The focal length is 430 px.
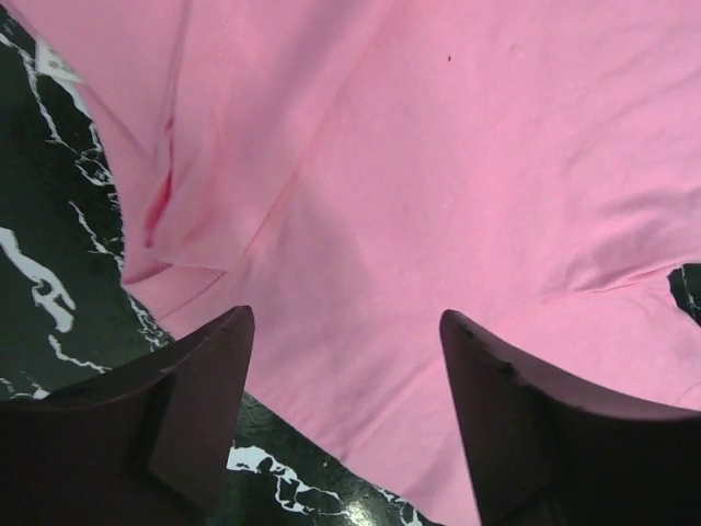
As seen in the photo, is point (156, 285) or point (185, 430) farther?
point (156, 285)

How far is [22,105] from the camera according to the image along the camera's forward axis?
171mm

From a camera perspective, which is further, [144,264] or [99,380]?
[144,264]

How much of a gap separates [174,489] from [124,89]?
156 mm

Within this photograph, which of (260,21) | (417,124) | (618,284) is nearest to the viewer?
(260,21)

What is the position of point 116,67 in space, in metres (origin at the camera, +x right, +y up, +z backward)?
(-0.094, 0.080, -0.169)

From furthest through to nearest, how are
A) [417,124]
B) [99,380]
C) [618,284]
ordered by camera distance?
1. [618,284]
2. [417,124]
3. [99,380]

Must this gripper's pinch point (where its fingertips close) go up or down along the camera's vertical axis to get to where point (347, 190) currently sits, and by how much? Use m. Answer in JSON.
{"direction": "up", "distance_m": 0.055}

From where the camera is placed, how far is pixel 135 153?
17.9 cm

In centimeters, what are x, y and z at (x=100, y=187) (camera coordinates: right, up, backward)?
(-10.8, 3.4, -18.2)

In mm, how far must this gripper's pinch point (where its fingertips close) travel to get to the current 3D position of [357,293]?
61

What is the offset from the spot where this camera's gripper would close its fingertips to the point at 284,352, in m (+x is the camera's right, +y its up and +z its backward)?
(-0.031, -0.022, -0.059)

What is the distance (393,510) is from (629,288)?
0.605 ft

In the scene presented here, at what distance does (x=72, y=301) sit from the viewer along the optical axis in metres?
0.188

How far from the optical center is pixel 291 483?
0.227 m

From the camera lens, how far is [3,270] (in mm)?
181

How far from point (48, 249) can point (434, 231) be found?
0.175m

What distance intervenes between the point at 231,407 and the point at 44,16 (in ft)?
0.525

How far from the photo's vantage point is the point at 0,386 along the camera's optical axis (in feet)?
0.622

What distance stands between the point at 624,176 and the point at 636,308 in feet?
0.252

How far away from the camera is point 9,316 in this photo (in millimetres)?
185

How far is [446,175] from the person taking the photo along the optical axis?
0.683ft

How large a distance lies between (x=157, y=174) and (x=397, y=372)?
148mm

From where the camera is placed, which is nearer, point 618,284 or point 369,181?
point 369,181

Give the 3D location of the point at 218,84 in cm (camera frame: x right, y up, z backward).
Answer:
(-5.6, 7.7, -17.9)

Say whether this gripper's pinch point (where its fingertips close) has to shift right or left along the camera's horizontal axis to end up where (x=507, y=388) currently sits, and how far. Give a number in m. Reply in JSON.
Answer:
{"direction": "right", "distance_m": 0.035}

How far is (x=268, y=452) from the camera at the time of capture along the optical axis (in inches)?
8.69
